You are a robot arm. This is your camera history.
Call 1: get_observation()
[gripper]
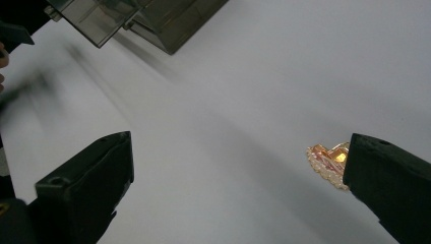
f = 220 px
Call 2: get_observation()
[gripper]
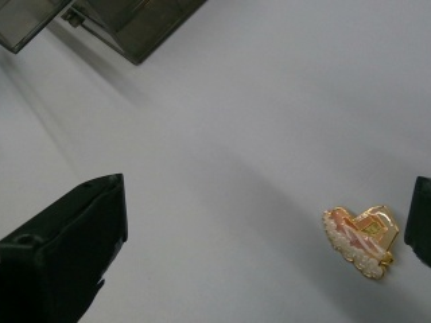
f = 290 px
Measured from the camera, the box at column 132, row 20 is 24.3cm away.
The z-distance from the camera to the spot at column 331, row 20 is 20.8cm.
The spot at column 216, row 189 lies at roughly 18.2cm from the camera.
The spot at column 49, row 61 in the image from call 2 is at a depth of 33.2cm.
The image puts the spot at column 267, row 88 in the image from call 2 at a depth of 20.2cm.
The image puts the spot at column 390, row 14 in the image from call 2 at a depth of 19.1cm.
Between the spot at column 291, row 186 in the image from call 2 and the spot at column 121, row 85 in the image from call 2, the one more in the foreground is the spot at column 291, row 186 in the image from call 2.
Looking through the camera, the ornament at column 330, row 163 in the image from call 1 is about 16.4cm away.
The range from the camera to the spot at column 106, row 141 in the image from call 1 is 7.8cm.
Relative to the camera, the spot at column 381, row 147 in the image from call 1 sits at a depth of 7.1cm.
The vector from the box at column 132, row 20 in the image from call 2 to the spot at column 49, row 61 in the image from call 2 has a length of 14.5cm.
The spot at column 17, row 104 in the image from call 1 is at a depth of 37.7cm.
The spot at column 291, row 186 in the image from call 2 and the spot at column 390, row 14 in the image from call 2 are 14.0cm apart.
